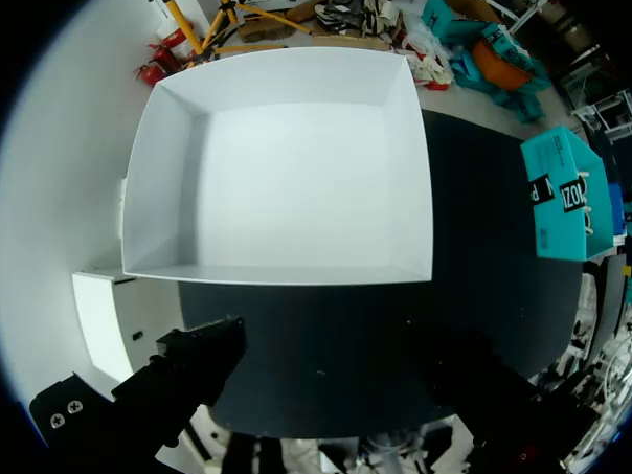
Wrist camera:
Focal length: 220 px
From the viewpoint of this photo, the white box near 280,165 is 13.7 inches away.
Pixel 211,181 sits 13.8 inches from the camera.
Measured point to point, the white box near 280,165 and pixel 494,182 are 16.7 inches apart.
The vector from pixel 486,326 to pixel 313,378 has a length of 14.4 inches.
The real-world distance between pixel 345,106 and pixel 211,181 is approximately 10.7 inches.
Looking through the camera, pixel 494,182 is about 13.3 inches away.
